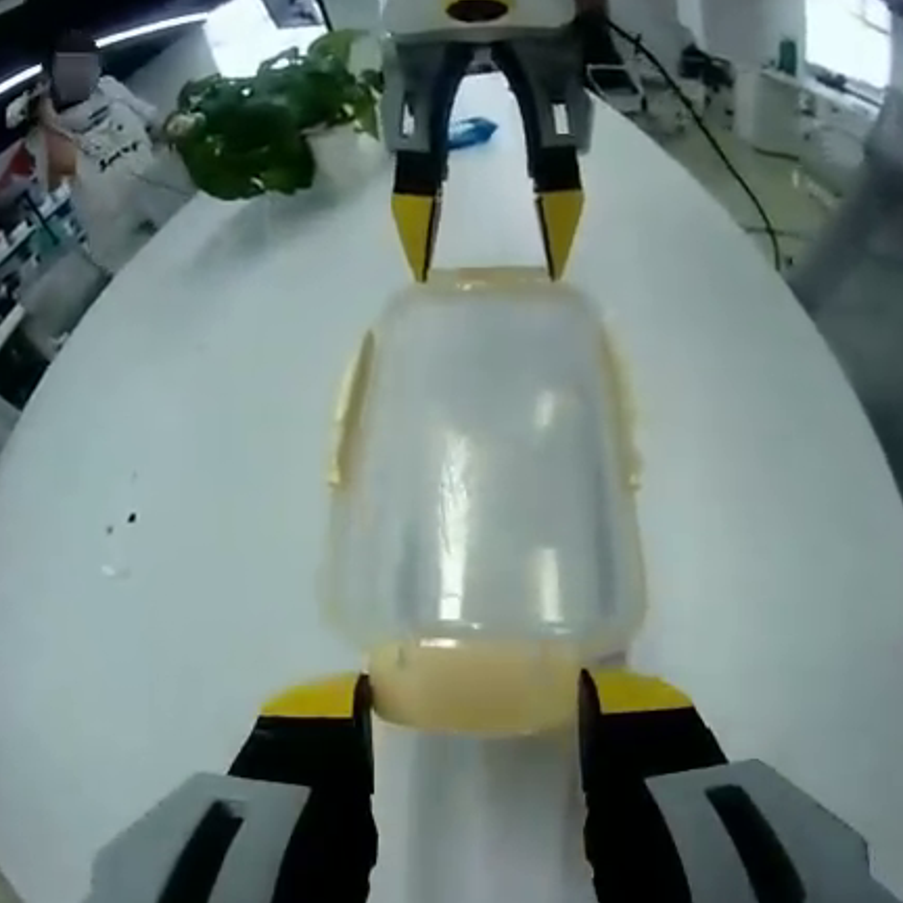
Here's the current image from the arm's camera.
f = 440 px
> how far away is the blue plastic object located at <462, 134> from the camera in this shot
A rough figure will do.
about 23 inches
